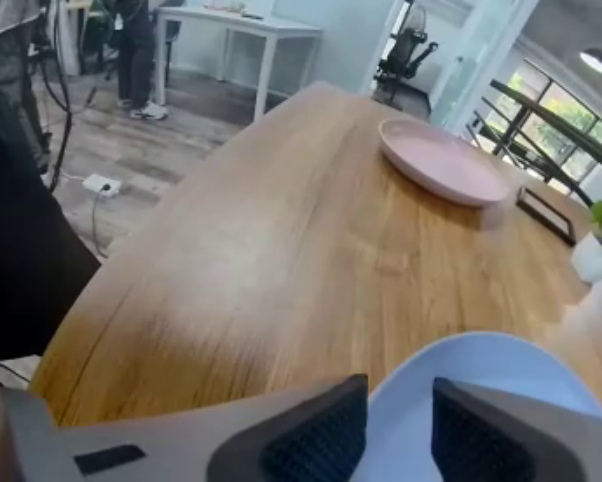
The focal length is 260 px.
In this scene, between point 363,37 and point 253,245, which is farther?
point 363,37

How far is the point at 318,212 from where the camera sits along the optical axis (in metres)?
0.28

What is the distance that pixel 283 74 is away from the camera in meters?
2.52

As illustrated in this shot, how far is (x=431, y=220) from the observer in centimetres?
30.4

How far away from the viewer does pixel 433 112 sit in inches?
120.11

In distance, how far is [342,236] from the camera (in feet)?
0.86

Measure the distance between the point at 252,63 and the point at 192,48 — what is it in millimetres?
734

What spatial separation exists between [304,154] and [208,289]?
226 mm

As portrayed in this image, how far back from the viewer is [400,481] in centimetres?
11.2

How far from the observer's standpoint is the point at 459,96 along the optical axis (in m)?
2.22

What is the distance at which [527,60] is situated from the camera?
2976mm

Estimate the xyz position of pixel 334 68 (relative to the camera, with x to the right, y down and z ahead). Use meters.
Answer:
(0.218, -1.656, 2.351)

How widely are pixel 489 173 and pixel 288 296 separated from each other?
0.43 meters

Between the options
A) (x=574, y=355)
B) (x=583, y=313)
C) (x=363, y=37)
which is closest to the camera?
(x=574, y=355)

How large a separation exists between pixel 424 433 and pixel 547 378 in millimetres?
121

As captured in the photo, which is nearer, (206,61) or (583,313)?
(583,313)

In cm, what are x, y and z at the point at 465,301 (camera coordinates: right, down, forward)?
(15.9, 6.1, 22.2)

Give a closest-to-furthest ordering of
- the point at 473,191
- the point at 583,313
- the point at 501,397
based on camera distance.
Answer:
the point at 501,397, the point at 583,313, the point at 473,191

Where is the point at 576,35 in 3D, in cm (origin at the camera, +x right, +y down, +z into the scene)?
(414.3, -372.5, 217.5)

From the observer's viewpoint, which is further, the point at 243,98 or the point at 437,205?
the point at 243,98

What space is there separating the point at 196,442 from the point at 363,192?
30.0cm

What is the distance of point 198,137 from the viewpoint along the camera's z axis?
1867 mm

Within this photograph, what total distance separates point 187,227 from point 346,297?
0.492 feet
